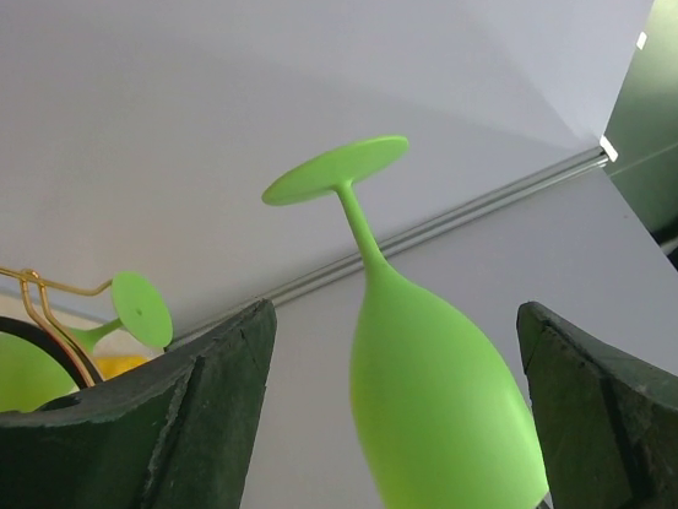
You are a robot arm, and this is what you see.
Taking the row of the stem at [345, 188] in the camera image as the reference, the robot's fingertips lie below it.
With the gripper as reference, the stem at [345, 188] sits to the left.
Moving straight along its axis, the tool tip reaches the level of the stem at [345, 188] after 8.4 centimetres.
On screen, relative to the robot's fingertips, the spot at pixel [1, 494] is lower.
